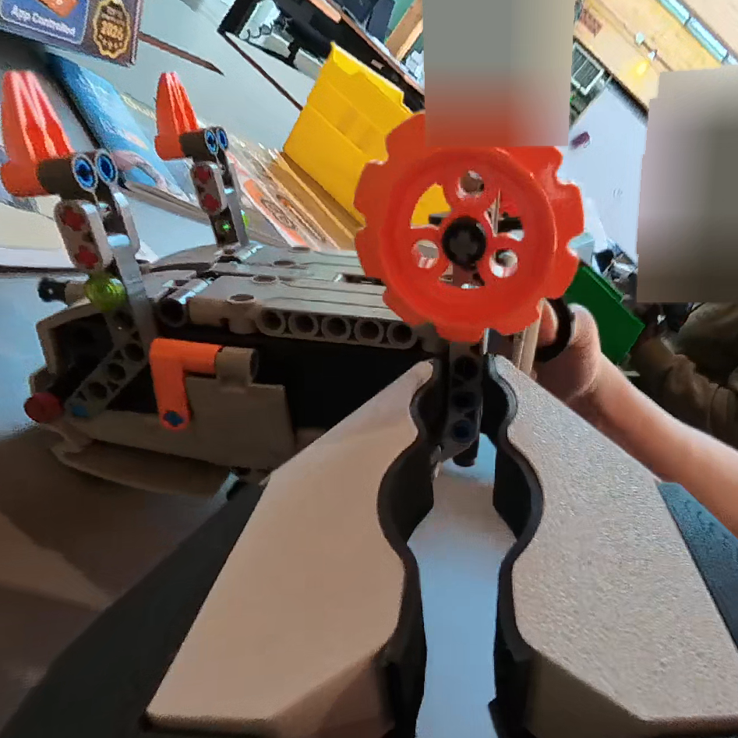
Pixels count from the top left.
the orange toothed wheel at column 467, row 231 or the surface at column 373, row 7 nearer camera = orange toothed wheel at column 467, row 231
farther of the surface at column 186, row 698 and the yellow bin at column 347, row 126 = yellow bin at column 347, row 126
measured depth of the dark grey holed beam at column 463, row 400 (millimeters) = 137
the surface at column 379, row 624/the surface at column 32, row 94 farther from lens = surface at column 32, row 94
